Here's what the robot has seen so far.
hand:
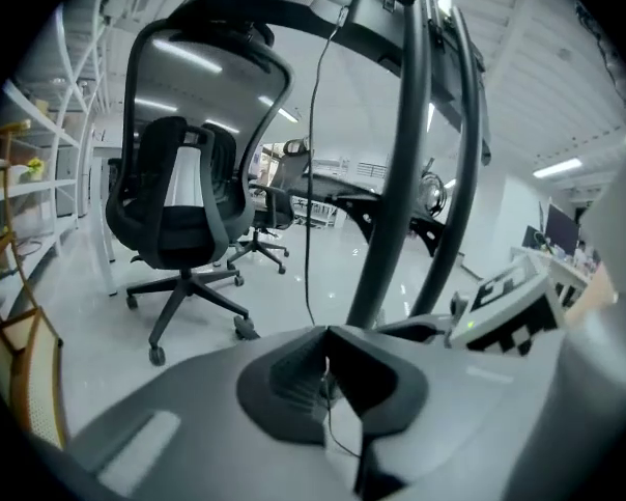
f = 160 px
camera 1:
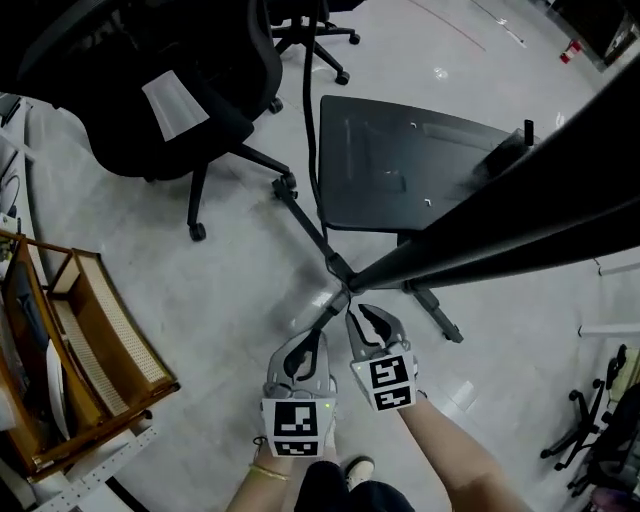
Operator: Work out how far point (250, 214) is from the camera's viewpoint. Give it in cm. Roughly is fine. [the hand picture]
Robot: 54
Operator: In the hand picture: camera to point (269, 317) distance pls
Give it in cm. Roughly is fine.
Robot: 74
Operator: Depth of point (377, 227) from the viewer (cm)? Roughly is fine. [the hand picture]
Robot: 21
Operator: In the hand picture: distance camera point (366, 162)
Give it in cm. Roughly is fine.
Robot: 352
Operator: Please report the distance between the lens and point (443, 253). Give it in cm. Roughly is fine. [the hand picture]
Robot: 28
